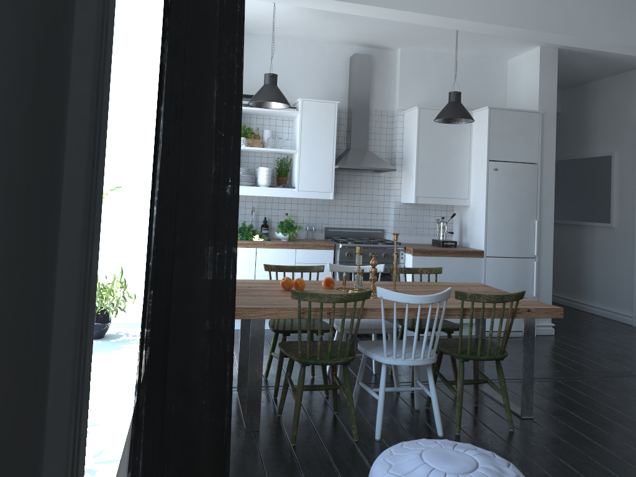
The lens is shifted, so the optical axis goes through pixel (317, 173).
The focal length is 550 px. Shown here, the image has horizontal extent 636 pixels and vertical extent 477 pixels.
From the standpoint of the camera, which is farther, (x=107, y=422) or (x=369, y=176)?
(x=369, y=176)

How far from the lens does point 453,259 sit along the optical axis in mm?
5537

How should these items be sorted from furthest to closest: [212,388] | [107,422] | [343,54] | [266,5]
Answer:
[343,54] > [266,5] > [107,422] > [212,388]

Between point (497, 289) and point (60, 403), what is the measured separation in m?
3.85

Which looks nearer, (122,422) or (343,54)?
(122,422)

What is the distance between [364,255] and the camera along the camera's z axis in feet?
18.1

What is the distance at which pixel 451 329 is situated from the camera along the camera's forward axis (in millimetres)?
3916

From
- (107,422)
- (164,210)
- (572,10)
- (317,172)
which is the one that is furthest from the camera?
(317,172)

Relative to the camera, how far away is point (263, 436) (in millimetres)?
3006

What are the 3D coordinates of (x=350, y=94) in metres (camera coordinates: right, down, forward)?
(0.37, -0.89, 6.14)

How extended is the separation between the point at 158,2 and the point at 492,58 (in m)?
5.06

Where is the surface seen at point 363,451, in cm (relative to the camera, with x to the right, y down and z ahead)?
(24, 147, 288)

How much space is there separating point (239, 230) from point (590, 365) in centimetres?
343

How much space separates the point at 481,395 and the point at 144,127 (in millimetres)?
2990

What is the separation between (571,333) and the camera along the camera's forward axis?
19.4 feet

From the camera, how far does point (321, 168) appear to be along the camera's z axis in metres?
5.74

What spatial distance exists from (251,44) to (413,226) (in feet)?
8.91

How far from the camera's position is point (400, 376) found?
13.7 feet

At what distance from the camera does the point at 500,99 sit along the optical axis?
6508 mm

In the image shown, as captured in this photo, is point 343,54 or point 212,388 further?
point 343,54

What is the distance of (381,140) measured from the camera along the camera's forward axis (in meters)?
6.30

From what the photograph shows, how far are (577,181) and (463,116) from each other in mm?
3394

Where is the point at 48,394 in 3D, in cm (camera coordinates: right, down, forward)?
(-30, 25, 61)
